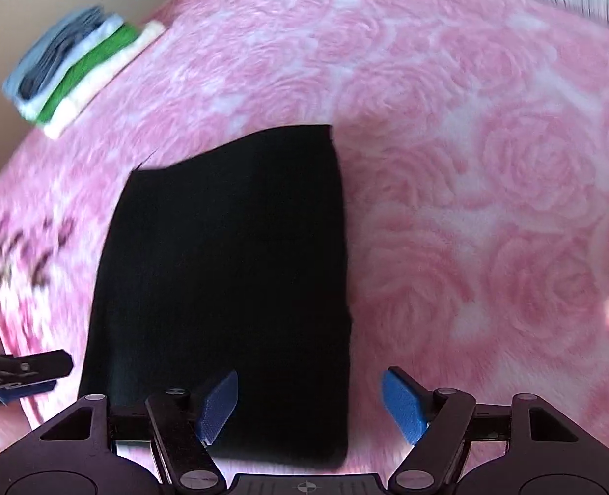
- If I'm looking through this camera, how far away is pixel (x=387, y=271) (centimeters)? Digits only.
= 27.1
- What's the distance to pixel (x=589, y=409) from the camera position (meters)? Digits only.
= 0.176
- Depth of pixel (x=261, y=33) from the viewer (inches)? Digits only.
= 19.5
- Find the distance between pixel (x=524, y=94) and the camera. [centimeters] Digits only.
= 30.1
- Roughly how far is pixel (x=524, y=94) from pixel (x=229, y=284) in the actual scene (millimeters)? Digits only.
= 337
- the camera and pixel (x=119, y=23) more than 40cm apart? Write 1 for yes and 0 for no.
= 1
